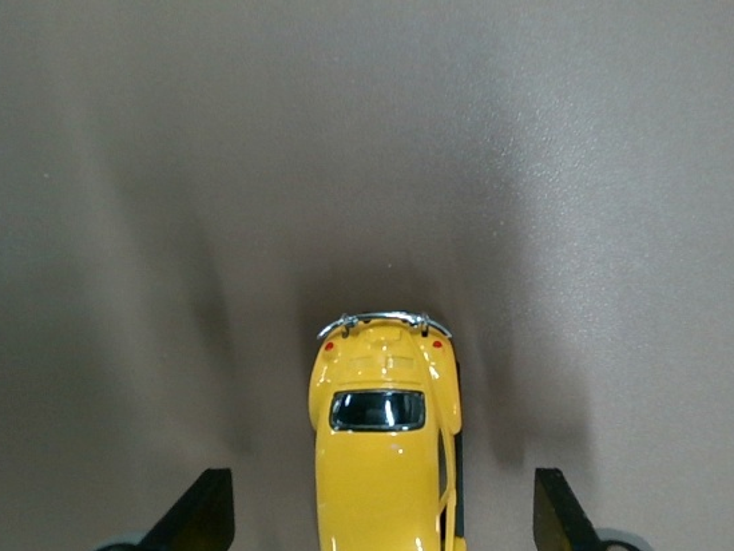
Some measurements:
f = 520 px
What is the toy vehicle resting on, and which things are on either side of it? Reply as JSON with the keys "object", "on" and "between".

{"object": "toy car", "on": "plain grey surface", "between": "two black gripper fingers"}

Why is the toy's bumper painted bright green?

It isn't green; it's silver chrome.

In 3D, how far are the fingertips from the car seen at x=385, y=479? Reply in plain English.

Distance from the claw tips to the car seen at x=385, y=479 is estimated at 1.3 in.

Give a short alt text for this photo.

Yellow toy car seen from above between gripper fingers

